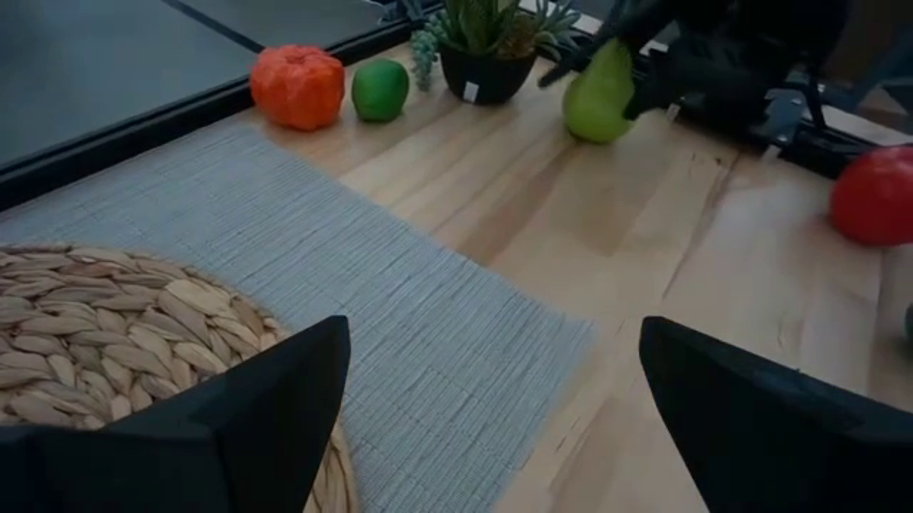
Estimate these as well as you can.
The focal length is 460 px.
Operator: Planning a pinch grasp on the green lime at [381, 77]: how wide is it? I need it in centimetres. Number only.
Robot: 5.2
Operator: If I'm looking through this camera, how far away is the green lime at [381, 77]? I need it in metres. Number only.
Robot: 0.410
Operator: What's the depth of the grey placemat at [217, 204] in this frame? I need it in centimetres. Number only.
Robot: 33.7
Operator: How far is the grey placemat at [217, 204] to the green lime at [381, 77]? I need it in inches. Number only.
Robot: 7.0
